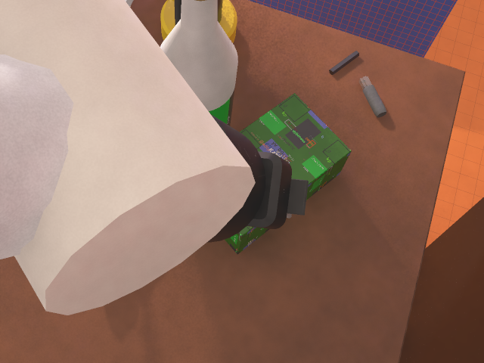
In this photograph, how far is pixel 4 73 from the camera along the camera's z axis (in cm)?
19.2

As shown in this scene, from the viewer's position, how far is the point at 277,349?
2.171 ft

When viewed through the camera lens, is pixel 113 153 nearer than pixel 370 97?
Yes

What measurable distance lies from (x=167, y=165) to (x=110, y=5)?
3.00 inches

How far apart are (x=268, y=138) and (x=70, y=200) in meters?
0.51

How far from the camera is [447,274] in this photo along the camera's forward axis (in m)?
1.17

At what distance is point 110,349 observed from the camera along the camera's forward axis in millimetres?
648

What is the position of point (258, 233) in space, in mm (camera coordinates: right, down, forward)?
(18, 58, 689)

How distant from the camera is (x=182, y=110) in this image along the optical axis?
213mm

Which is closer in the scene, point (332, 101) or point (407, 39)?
point (332, 101)

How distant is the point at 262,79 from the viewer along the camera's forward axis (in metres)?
0.80

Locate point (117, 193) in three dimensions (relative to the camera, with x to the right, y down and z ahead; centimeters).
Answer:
(-3.8, 0.4, 19.0)

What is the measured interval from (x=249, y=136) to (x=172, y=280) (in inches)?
7.14

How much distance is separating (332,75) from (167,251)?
608mm

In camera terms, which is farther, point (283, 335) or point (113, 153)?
point (283, 335)

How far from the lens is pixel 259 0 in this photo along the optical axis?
132.6 centimetres

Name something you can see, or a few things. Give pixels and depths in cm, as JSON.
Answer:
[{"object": "plug", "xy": [372, 97], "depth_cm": 78.7}]

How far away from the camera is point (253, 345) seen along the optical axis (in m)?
0.66
